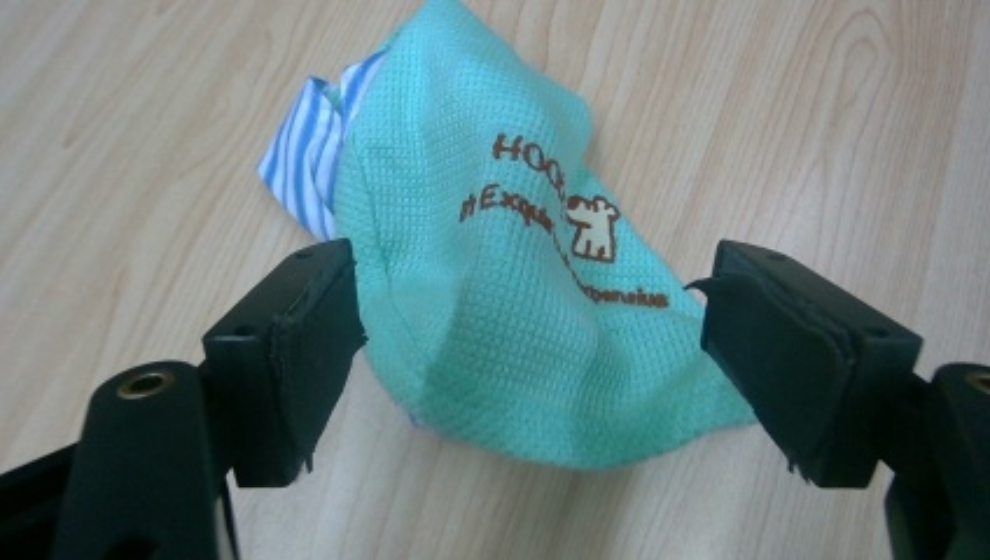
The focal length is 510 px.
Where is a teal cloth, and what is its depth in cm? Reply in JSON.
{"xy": [531, 318], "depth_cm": 13.5}
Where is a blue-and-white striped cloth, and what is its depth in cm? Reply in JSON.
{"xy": [297, 169], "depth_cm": 19.1}
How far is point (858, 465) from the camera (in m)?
0.073
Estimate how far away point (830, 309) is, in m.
0.074
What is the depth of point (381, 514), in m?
0.161
